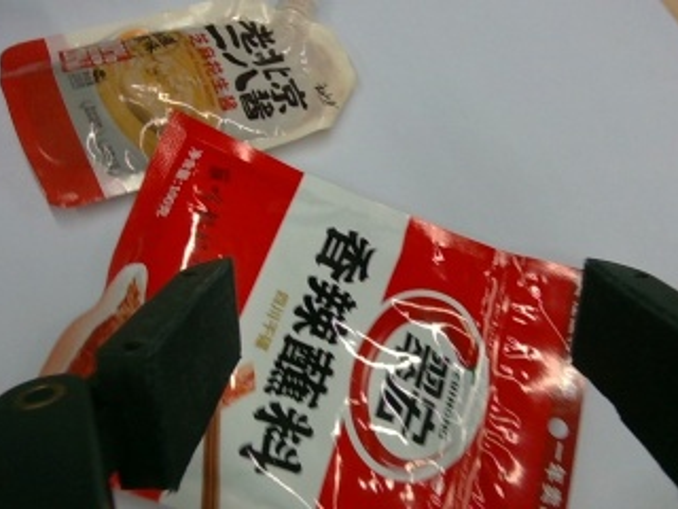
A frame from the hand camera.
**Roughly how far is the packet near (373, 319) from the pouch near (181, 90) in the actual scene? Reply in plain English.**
The segment joining the packet near (373, 319) and the pouch near (181, 90) has a length of 14.1 cm.

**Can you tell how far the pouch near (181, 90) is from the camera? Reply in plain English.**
From the viewpoint of this photo, the pouch near (181, 90) is 22.1 cm away.

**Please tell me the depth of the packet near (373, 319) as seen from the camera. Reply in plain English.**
The z-distance from the camera to the packet near (373, 319) is 21.4 cm.

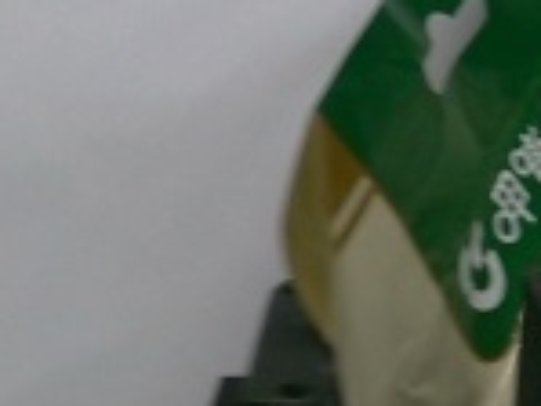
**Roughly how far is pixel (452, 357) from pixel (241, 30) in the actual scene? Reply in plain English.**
The segment joining pixel (452, 357) and pixel (241, 30) has a length of 9.3 cm.

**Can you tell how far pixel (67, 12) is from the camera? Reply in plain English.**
From the viewpoint of this photo, pixel (67, 12) is 17.2 cm away.

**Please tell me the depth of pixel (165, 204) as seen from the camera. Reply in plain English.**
The z-distance from the camera to pixel (165, 204) is 14.3 cm.

